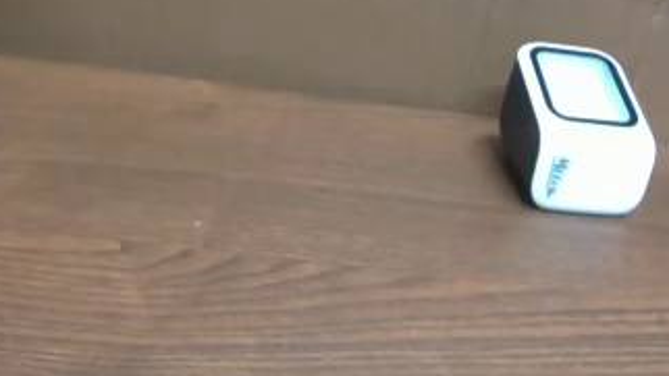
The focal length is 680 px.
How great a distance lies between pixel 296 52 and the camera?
60.1 centimetres

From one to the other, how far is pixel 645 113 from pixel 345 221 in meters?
0.356

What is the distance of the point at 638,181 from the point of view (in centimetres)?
48.5

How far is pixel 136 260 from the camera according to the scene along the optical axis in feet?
1.231

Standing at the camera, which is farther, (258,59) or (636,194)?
(258,59)

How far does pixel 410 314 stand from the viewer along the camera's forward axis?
0.372m

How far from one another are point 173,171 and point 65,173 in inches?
2.77

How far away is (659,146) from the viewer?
2.069 ft

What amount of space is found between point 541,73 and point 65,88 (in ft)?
1.238

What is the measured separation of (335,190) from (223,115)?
133mm

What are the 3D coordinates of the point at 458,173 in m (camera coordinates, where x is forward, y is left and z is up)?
(0.526, -0.096, 0.011)

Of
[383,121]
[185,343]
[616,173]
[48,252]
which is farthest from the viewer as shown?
[383,121]

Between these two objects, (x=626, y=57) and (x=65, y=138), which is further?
(x=626, y=57)

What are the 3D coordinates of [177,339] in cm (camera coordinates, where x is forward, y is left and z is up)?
(33.0, 7.7, -7.5)

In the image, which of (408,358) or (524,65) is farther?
(524,65)

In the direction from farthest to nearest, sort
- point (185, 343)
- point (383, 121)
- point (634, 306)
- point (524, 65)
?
point (383, 121), point (524, 65), point (634, 306), point (185, 343)

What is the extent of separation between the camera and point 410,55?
0.603 meters

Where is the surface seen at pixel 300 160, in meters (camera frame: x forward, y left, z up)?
(0.505, 0.026, 0.020)

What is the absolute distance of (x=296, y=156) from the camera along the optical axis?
1.673ft

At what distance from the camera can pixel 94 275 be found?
1.179ft

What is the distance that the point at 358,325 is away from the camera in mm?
359

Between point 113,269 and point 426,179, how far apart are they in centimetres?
24.2

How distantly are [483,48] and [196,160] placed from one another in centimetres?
28.0
